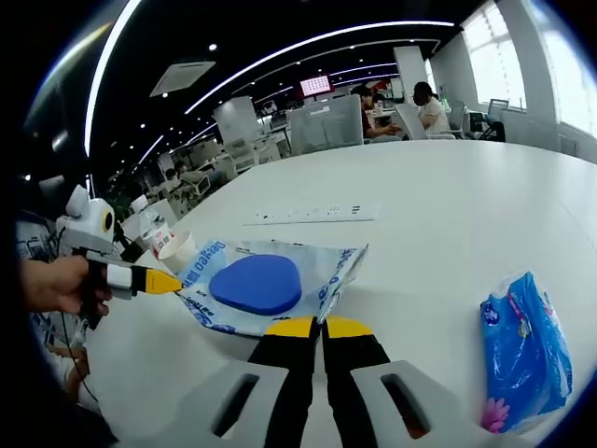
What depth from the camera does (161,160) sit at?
428.3cm

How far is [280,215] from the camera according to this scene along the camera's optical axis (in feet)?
1.396

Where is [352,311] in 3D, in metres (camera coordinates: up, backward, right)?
(-0.087, -0.191, 0.039)

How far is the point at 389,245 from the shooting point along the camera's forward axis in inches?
10.08

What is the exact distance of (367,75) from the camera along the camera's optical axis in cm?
431.1

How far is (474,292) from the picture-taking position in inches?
5.98

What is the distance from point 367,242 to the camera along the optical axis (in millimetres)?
276

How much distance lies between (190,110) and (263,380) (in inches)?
242.41

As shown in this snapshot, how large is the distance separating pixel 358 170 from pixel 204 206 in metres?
0.593

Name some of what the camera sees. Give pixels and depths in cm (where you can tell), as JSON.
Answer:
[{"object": "strip", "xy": [312, 214], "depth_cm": 38.9}, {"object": "blue tissue pack", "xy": [524, 350]}]

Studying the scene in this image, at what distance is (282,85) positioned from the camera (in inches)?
182.27

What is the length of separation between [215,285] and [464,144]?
2.937 feet

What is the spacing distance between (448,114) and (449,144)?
2214 mm

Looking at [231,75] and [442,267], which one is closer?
[442,267]

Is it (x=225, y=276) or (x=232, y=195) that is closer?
(x=225, y=276)

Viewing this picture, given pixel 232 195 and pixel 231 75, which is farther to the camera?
pixel 231 75

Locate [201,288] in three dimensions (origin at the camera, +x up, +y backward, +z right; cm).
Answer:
(-7.3, -19.9, -13.5)

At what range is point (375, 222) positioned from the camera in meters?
0.309
